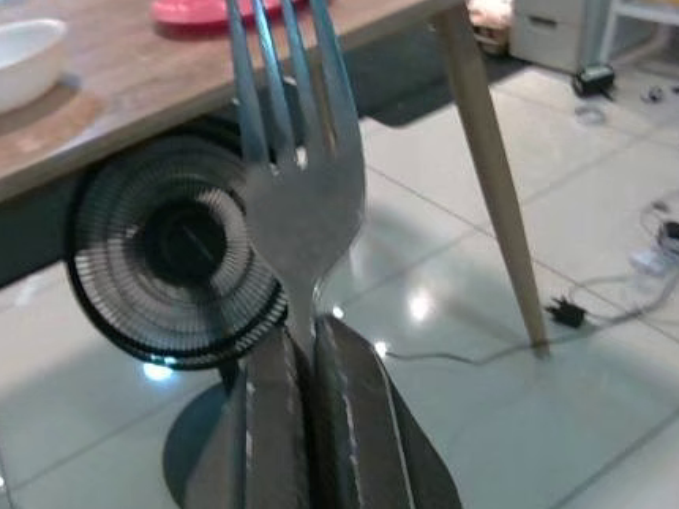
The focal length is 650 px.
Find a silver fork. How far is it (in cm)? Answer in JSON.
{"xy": [303, 195], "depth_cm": 11.9}
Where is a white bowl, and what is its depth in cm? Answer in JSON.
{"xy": [13, 76], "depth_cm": 55.7}
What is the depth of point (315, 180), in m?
0.12
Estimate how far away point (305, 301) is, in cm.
10.8
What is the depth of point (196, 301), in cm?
79.5
